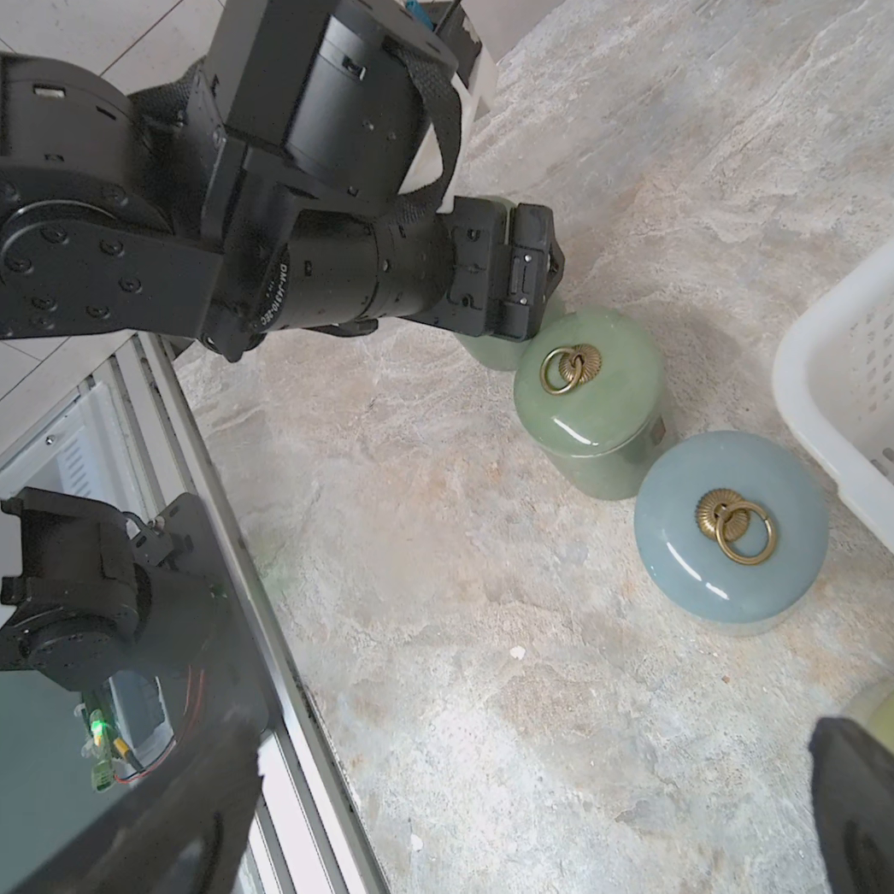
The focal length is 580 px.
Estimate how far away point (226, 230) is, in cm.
21.3
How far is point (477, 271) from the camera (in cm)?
32.3
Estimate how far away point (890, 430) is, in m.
0.324
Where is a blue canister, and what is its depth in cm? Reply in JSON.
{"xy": [729, 503], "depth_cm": 24.7}
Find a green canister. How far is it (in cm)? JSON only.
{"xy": [592, 400], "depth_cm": 29.3}
